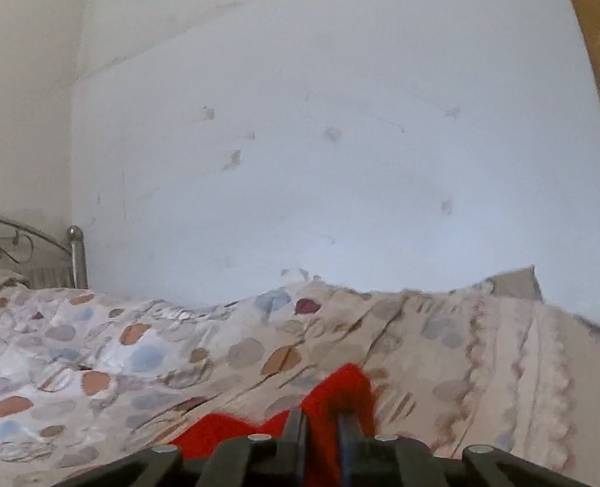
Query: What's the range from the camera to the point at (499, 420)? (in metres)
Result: Estimated at 0.34 m.
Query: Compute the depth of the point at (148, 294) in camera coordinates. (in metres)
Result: Maybe 1.81 m.
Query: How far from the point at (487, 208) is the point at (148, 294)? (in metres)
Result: 1.39 m
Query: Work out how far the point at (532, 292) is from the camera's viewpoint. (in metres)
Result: I'd say 1.05 m.
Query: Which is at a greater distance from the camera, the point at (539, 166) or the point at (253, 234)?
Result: The point at (253, 234) is deeper.
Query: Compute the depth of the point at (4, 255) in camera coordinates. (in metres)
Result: Around 1.54 m.
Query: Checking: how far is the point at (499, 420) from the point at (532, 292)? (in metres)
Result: Roughly 0.84 m.
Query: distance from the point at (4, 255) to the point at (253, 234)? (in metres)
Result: They're about 1.08 m apart.
